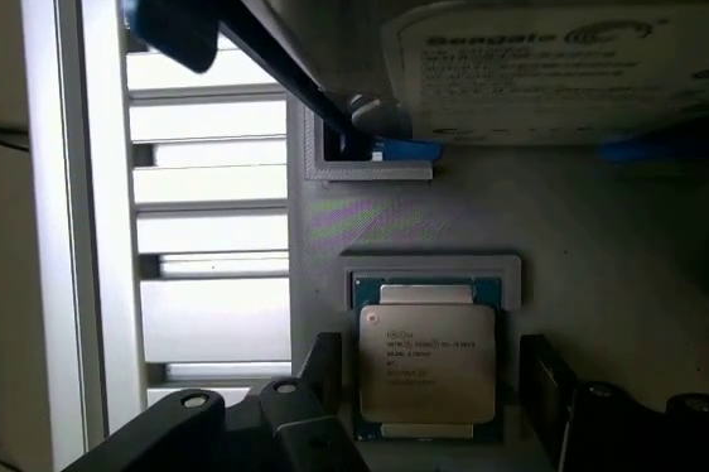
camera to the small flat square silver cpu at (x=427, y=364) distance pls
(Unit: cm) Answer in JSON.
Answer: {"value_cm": 15.1}
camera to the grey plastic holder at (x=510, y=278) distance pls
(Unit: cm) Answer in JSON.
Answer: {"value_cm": 15.2}
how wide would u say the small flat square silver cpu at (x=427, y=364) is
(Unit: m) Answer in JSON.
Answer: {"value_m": 0.042}
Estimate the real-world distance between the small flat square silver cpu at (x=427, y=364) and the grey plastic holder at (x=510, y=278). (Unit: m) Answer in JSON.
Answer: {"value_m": 0.036}
